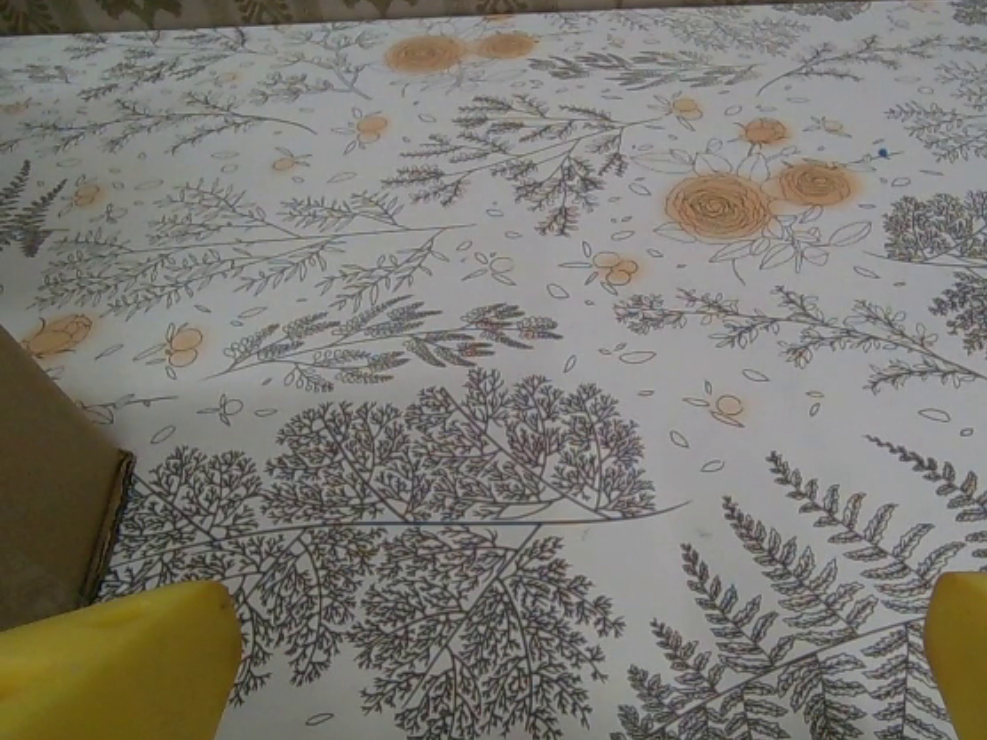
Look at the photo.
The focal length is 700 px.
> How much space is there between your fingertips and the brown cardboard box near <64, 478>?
About 148 millimeters straight-line.
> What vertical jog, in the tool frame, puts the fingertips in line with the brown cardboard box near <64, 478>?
The gripper should go 29 millimeters down.
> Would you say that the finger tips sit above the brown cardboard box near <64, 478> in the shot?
No.
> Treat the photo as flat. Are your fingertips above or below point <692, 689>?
In the photo, the fingertips are above point <692, 689>.
